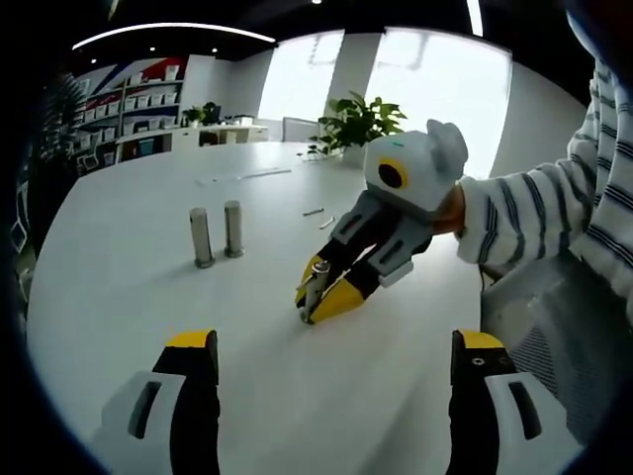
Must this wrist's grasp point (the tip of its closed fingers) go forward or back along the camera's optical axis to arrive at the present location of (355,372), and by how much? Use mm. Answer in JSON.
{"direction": "forward", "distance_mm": 33}

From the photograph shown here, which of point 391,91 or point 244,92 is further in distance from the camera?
point 244,92

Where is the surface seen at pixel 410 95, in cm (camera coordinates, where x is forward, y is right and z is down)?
(195.9, 97.8, -178.9)

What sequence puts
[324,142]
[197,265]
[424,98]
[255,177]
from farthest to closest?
[424,98] > [324,142] > [255,177] > [197,265]

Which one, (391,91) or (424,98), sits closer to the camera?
(424,98)

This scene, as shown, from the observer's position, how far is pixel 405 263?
16.4 cm

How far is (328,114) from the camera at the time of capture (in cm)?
266.7

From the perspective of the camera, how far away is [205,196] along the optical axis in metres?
0.358

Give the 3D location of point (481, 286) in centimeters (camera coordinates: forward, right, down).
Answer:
(29.4, 26.4, 7.7)

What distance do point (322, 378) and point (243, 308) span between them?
0.096 m

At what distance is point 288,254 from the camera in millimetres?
265

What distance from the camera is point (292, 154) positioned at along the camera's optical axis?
2.872 feet

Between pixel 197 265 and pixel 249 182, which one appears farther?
pixel 249 182

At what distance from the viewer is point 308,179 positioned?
56.9 centimetres

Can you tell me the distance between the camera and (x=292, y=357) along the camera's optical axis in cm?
15.0

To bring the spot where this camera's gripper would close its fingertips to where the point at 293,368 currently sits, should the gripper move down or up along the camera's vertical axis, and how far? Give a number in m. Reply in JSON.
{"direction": "down", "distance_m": 0.040}

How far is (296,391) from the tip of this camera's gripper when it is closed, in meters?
0.059

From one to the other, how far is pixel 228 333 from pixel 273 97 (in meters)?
4.306

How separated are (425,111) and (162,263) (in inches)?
106.45

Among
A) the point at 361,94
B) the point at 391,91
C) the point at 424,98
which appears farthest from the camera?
the point at 361,94

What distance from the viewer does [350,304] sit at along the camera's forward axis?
6.53 inches

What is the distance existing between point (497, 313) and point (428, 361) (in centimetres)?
17.7

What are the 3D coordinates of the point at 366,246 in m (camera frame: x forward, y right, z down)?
(0.199, 0.034, 0.004)

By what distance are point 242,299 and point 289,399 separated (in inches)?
4.16

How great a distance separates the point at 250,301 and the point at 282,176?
1.434 ft

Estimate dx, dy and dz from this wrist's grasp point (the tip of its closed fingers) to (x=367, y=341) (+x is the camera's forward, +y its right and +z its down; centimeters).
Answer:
(6.2, 3.1, 3.3)

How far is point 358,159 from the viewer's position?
0.893 meters
